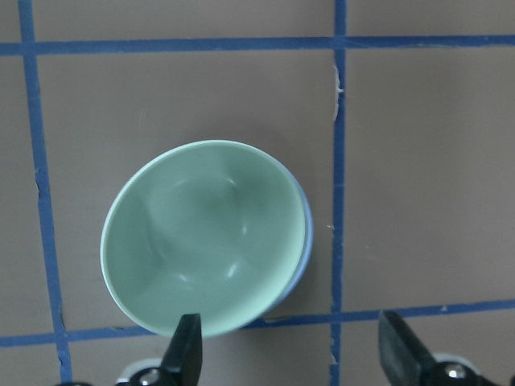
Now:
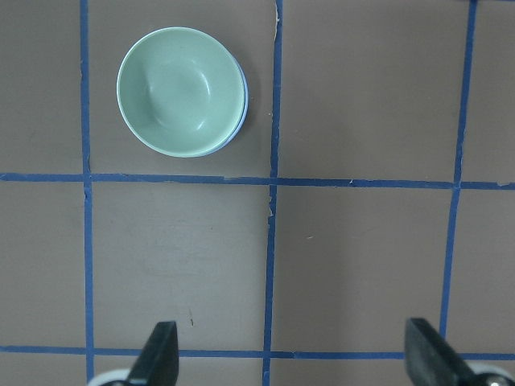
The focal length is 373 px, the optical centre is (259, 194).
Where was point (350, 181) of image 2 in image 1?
[442, 307]
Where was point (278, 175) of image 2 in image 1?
[343, 309]
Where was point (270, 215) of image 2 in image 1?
[333, 362]
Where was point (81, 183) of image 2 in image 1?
[53, 346]
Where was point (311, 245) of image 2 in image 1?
out of view
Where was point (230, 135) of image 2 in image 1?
[287, 286]
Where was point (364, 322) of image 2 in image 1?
out of view
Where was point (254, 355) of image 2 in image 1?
out of view
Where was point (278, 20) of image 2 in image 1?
[339, 91]
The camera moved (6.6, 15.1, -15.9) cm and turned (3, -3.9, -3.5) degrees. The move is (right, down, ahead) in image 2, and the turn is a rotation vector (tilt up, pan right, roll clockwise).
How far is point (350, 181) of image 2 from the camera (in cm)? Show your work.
Match in image 1: (442, 307)
Lens distortion: small
With the camera's turn undone = (442, 307) rotated by (-3, 3.9, 3.5) degrees = (470, 346)
Parallax in y = 346 - 181 = 165 px
Pixels from centre = 346 - 194 = 152 px
Depth = (focal length × move down - pixels from centre × move ahead) / parallax = (373 × 15.1 - 152 × (-15.9)) / 165 = (5632.3 - (-2416.8)) / 165 = 8049.1 / 165 = 48.8 cm
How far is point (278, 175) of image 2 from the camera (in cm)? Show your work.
Match in image 1: (343, 309)
Lens distortion: small
With the camera's turn undone = (343, 309) rotated by (-3, 3.9, 3.5) degrees = (364, 339)
Parallax in y = 339 - 175 = 164 px
Pixels from centre = 339 - 194 = 145 px
Depth = (focal length × move down - pixels from centre × move ahead) / parallax = (373 × 15.1 - 145 × (-15.9)) / 164 = (5632.3 - (-2305.5)) / 164 = 7937.8 / 164 = 48.4 cm
